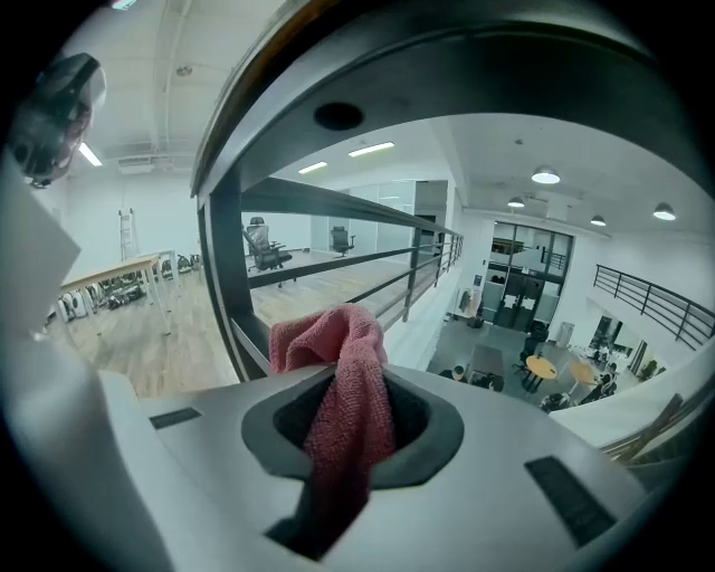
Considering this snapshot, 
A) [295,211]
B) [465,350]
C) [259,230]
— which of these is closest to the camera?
[295,211]

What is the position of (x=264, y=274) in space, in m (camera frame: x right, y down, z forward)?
(-0.252, -0.021, 0.423)

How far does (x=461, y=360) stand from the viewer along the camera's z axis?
4.542 m

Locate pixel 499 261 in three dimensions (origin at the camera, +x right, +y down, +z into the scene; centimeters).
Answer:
(579.2, -82.1, 577.4)

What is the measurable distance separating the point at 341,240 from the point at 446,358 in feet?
15.741

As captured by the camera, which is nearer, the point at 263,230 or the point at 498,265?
the point at 263,230

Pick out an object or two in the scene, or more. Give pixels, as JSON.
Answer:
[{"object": "dark post", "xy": [230, 280]}, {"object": "handrail", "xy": [503, 57]}, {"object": "cloth", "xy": [342, 392]}]

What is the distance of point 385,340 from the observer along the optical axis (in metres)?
1.261

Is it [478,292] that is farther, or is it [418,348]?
[478,292]

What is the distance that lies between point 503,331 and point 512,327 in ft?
1.847

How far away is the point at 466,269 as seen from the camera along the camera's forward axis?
20.939ft

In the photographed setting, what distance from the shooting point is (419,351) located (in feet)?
3.768

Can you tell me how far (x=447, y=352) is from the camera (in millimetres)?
4935

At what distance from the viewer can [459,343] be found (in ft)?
17.325

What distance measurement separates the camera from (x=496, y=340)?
523.3 cm

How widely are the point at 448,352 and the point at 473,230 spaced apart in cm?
476.2

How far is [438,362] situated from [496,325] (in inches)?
157.20

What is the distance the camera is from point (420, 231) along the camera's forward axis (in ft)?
4.253
